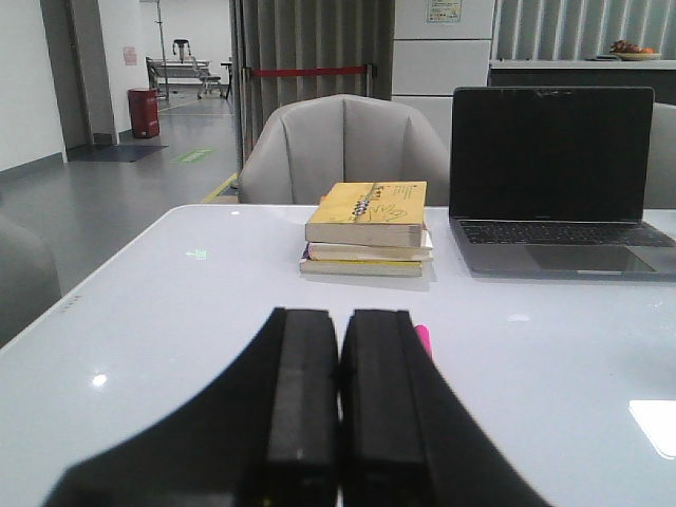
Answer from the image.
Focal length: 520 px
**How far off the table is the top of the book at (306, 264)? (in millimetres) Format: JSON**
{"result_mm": 16}

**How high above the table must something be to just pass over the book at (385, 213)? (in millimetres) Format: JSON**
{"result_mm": 70}

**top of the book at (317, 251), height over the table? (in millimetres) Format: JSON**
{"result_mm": 36}

